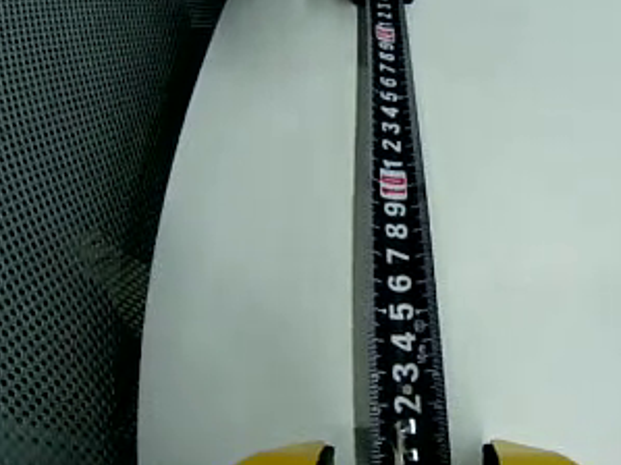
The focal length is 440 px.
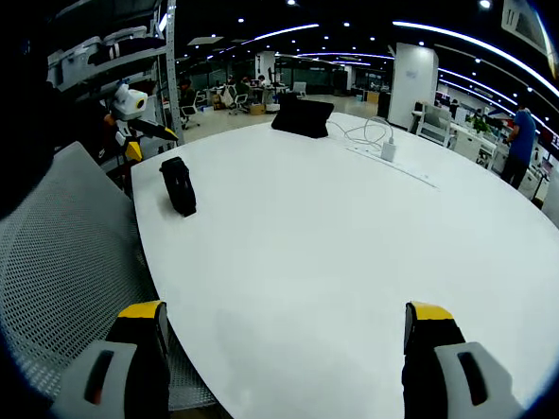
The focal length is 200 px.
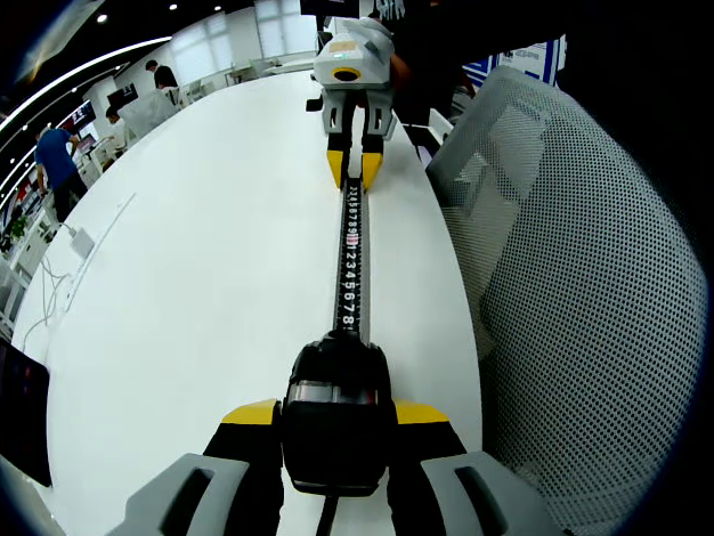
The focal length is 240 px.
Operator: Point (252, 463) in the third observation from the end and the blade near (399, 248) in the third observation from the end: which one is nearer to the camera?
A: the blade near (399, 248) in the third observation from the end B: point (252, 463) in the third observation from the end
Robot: B
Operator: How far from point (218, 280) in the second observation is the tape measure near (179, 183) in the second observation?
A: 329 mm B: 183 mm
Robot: B
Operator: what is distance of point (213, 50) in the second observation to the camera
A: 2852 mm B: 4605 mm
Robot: B
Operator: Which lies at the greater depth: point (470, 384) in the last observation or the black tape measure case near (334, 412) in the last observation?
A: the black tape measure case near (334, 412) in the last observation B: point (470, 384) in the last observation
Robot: B
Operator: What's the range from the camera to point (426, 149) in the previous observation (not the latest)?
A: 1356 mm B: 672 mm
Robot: B
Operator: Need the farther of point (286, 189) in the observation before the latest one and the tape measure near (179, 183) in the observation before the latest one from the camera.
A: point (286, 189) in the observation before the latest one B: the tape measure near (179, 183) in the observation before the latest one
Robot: A
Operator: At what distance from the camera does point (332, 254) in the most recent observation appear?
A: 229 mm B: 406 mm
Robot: A
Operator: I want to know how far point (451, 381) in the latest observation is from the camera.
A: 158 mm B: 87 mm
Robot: A
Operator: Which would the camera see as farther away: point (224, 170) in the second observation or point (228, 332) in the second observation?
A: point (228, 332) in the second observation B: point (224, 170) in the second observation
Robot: B
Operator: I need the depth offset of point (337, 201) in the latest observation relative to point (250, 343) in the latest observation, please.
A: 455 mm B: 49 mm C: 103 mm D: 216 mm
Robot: C
